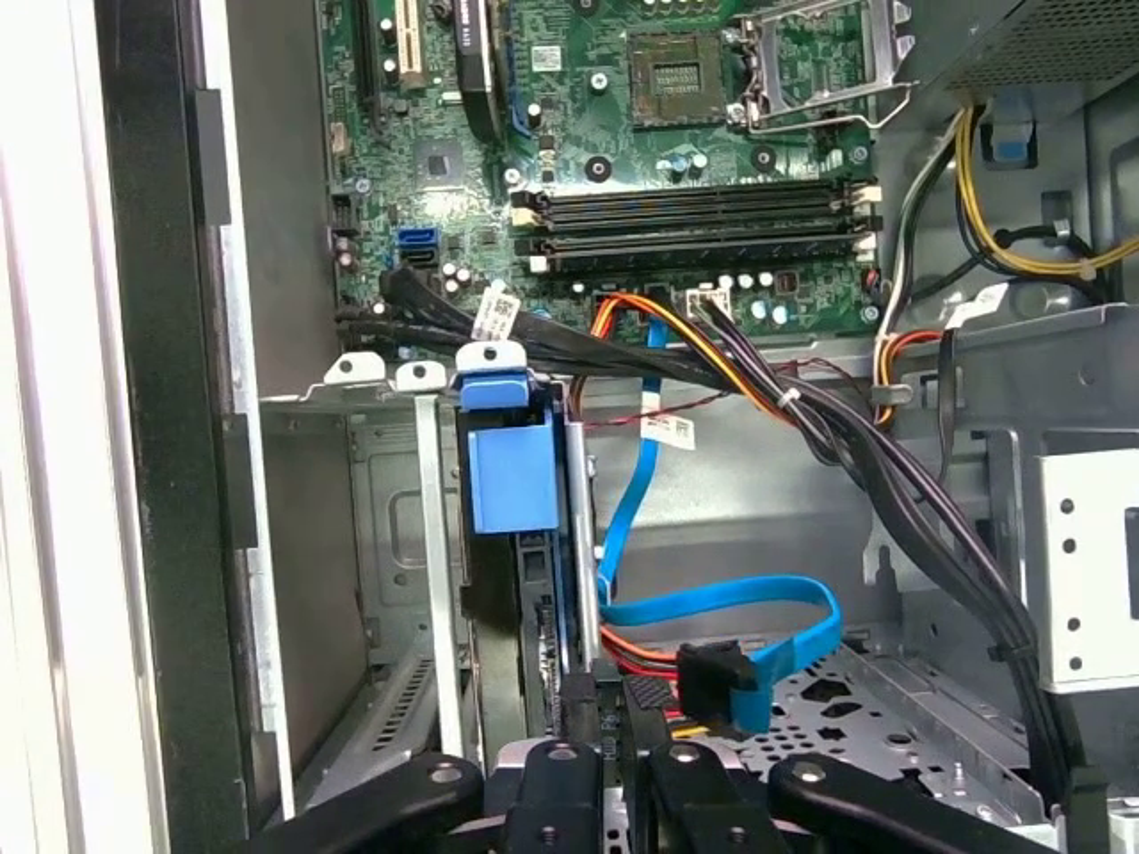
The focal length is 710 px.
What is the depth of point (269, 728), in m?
0.168
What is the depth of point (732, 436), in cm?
34.0
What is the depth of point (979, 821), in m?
0.097
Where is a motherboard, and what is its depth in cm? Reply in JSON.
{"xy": [556, 152], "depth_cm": 31.7}
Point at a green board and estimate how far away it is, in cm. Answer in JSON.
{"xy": [381, 150], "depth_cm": 31.4}
